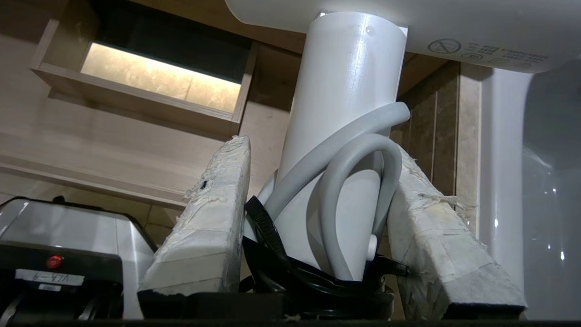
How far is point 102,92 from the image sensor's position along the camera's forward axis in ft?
1.883

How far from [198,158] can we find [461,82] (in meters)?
0.517

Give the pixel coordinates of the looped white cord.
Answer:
(331, 194)

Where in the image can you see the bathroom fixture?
(529, 159)

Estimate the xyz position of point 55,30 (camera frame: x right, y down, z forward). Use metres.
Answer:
(-0.448, -0.253, 0.580)

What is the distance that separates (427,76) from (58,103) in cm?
73.6

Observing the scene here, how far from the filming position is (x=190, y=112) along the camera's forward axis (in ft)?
1.938

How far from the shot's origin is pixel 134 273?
0.618 metres

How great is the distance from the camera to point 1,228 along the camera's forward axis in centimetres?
56.5

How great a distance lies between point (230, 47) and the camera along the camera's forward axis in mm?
754

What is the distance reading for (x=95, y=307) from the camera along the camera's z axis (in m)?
0.609

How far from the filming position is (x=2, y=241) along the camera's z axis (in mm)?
565

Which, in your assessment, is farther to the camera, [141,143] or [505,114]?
[141,143]

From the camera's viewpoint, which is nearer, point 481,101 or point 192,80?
point 481,101

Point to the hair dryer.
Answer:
(348, 111)

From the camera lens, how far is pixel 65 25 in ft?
1.988

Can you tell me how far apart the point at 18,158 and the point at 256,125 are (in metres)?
0.465

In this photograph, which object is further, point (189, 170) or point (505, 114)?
point (189, 170)

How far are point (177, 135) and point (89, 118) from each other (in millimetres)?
178

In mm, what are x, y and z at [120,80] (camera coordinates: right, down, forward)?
(-385, -189, 695)
